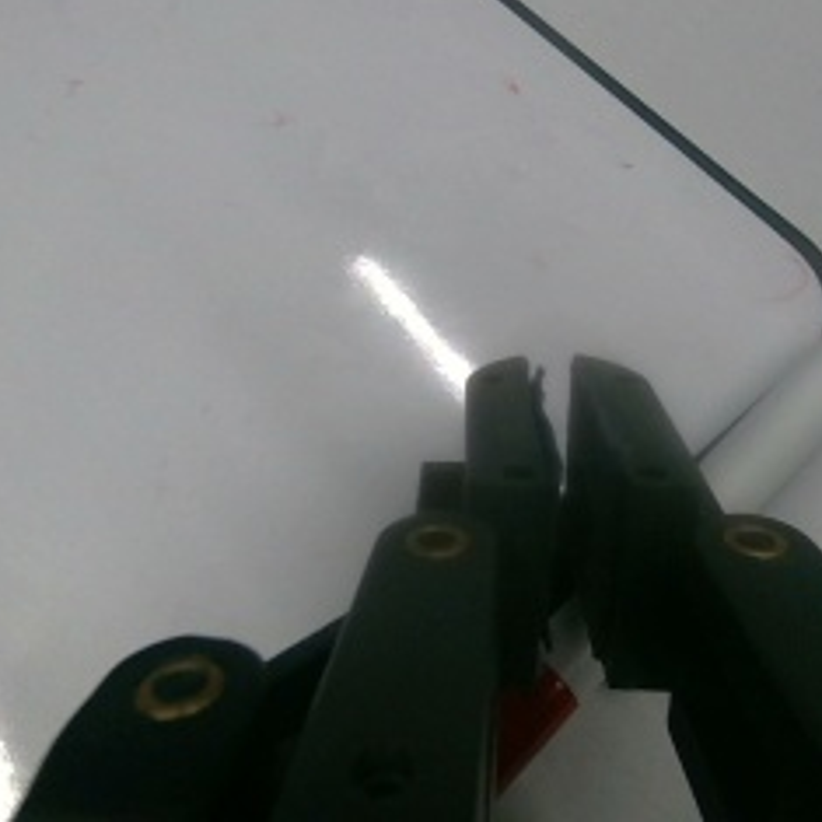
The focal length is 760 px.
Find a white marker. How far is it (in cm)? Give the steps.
Position in the image: (760, 452)
Endpoints: (770, 390), (819, 440)
Span in pixels = sqrt((819 - 770)^2 + (440 - 390)^2) = 70 px
Real span ≈ 1.2 cm
Distance = focal length * real span / span in pixels = 760 * 1.2 / 70 = 13.0 cm
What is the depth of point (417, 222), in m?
0.135
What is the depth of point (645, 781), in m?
0.101
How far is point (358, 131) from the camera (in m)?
0.143
